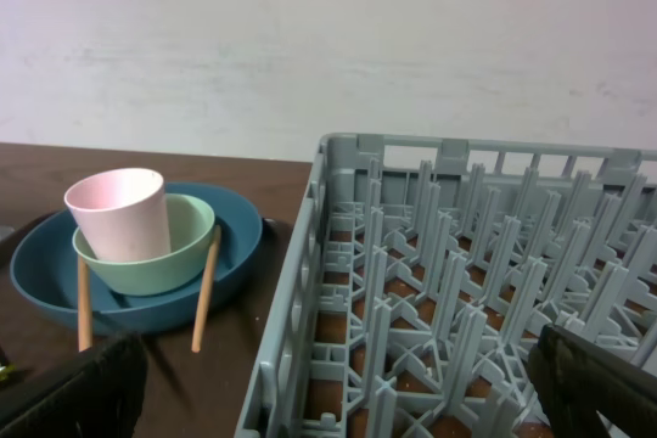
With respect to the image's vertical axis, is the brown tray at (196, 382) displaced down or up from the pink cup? down
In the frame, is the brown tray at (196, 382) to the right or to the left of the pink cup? right
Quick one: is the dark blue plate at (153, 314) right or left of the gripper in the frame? left
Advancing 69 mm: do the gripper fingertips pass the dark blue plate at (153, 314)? no
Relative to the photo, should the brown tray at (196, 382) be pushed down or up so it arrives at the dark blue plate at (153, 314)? up
